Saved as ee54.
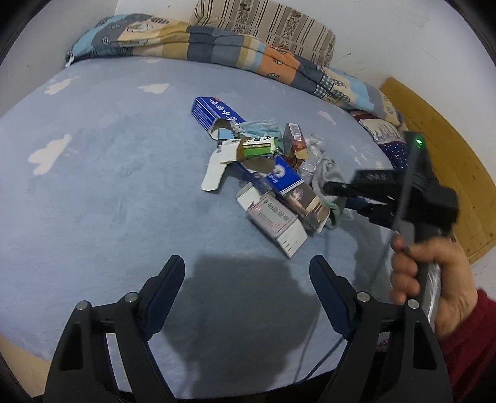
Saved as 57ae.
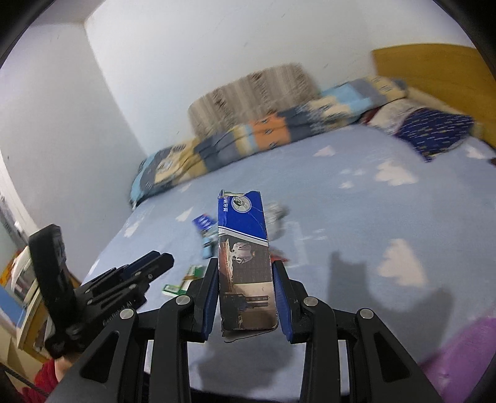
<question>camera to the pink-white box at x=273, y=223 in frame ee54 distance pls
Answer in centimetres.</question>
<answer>roughly 19.9 centimeters</answer>
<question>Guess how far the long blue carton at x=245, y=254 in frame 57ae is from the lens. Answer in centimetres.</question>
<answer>roughly 11.2 centimeters</answer>
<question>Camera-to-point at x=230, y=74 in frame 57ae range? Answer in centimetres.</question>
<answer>roughly 99.6 centimeters</answer>
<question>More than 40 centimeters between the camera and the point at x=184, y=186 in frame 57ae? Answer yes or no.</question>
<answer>yes</answer>
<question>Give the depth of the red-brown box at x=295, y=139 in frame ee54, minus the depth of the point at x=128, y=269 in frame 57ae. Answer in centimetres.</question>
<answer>10.0 centimeters</answer>
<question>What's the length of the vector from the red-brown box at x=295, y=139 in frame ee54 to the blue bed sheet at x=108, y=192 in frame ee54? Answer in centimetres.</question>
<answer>roughly 26.8 centimeters</answer>
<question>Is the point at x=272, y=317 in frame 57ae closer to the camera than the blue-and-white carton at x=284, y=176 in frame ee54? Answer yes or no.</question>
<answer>yes</answer>
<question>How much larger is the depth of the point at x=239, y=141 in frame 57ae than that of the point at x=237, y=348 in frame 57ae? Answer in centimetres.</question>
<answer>roughly 65.4 centimeters</answer>
